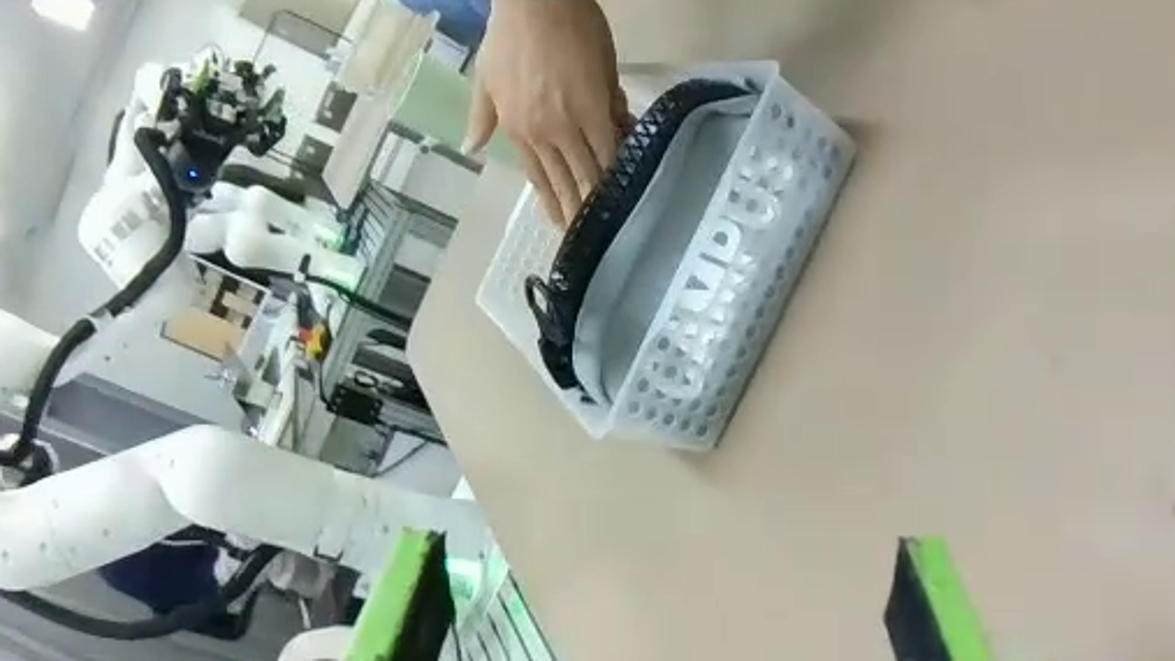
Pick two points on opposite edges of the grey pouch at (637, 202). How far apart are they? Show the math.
Physical size ≈ 17.7 cm
Endpoints: (553, 376), (697, 80)
Size in the image = √((697 − 553)² + (376 − 80)²) = 329 px
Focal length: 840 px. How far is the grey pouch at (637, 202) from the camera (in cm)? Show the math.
Depth = focal length × physical size ÷ size in the image = 840 × 17.7 ÷ 329 = 45.2 cm
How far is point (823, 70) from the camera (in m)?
0.508
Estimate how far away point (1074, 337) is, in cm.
29.0
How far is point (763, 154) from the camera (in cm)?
41.8
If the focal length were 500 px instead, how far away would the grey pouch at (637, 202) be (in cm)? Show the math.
Depth = focal length × physical size ÷ size in the image = 500 × 17.7 ÷ 329 = 26.9 cm
